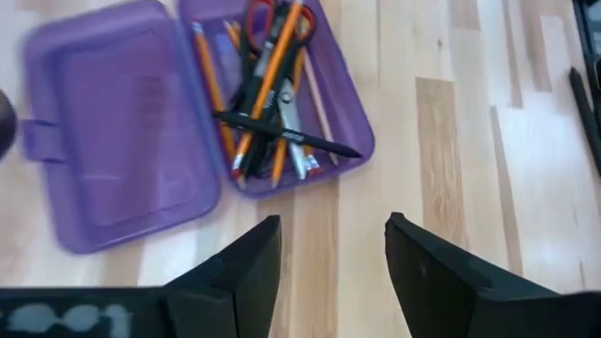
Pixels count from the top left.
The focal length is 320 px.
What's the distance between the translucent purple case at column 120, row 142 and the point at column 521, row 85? 448mm
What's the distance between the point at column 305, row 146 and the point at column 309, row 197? 50mm
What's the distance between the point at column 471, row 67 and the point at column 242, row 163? 293mm
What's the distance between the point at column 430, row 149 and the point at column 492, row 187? 79mm
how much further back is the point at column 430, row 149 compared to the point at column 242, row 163 47mm
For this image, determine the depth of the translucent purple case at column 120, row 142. 298mm
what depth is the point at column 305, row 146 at 311mm
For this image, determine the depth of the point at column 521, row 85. 376mm
